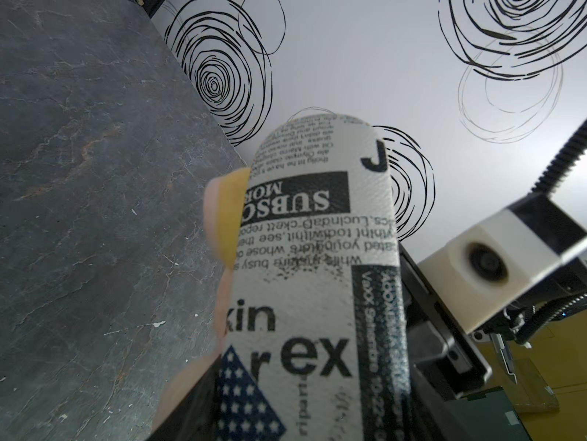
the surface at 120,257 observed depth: 329 millimetres
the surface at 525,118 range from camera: 498 millimetres
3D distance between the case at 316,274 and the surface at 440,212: 662 millimetres
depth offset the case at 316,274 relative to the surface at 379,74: -472 millimetres
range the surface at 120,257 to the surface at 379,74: 590 millimetres
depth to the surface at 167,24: 659 millimetres
